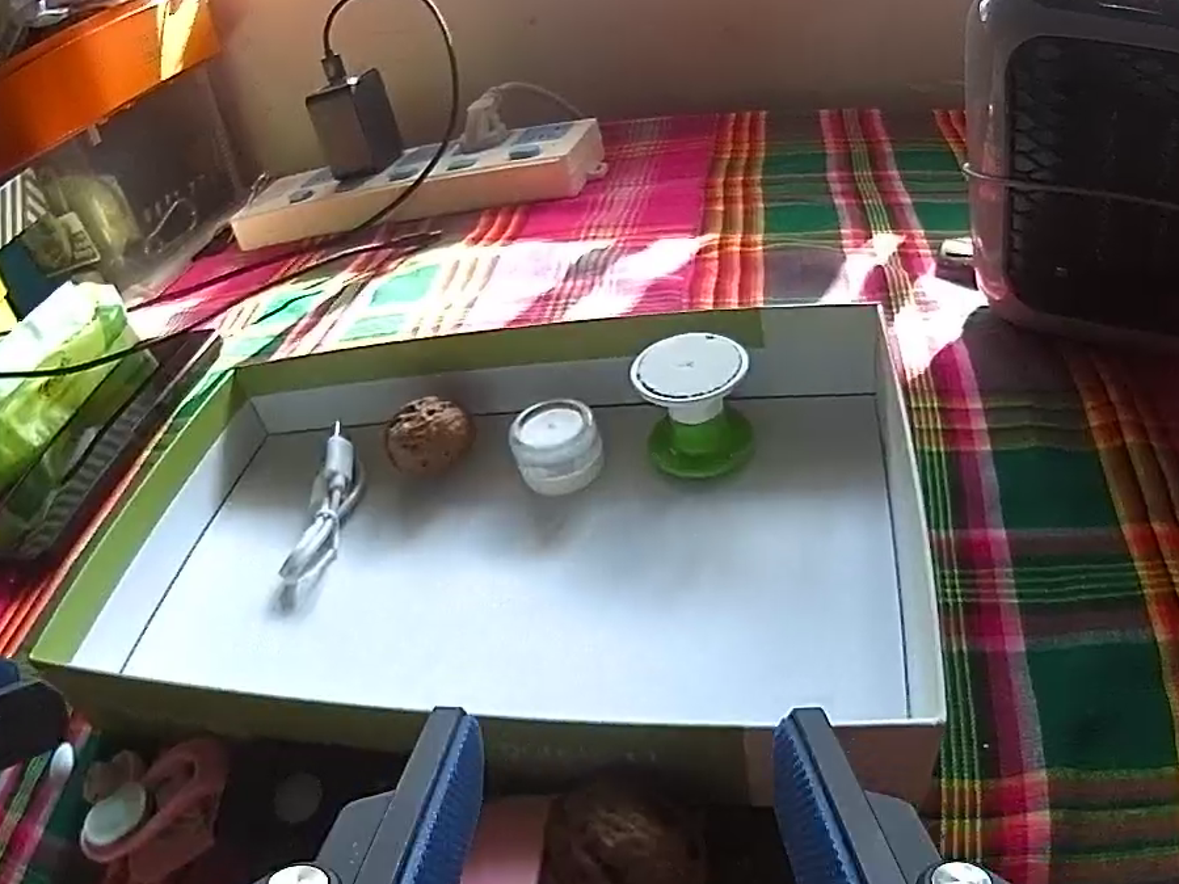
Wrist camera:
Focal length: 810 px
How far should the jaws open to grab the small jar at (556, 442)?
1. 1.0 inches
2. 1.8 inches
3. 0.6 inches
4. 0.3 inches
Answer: 1
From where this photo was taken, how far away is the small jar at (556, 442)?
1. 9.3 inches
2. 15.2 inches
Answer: 1
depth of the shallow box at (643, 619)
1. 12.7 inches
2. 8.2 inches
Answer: 2
